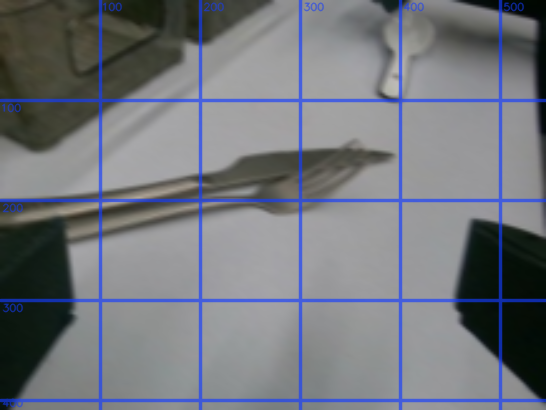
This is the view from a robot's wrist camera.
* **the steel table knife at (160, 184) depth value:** 8.0 inches
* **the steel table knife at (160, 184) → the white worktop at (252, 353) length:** 3.8 inches
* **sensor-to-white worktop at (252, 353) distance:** 6.0 inches
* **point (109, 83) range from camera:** 9.3 inches
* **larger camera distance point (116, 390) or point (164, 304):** point (164, 304)
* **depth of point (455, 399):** 6.2 inches
